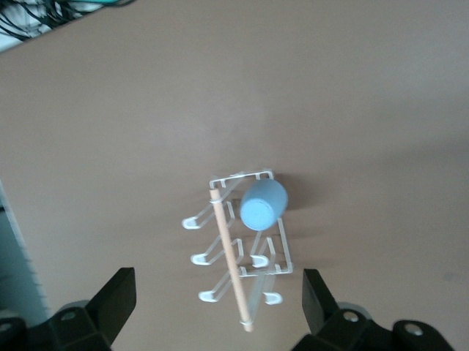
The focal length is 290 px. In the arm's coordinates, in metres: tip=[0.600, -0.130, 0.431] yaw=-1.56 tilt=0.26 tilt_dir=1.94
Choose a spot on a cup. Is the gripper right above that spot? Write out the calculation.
Cup: at (264, 204)
Where the gripper would land: (283, 171)
Error right in the picture ≈ -0.016 m
Error up in the picture ≈ -0.027 m
Picture right, in the arm's axes = (cos(yaw), sin(yaw)) = (cos(-1.56), sin(-1.56)) = (0.011, -1.000)
Picture up, in the arm's axes = (-sin(yaw), cos(yaw)) = (1.000, 0.011)
Move = error right × picture right + error up × picture up = -0.016 × (0.011, -1.000) + (-0.027) × (1.000, 0.011) = (-0.027, 0.016) m
Target = tip + move = (0.600, -0.130) + (-0.027, 0.016) = (0.573, -0.114) m
Distance to move = √((-0.027)² + 0.016²) = 0.031 m
Lined up (within 0.02 m)? 0.031 ≥ 0.02, so no
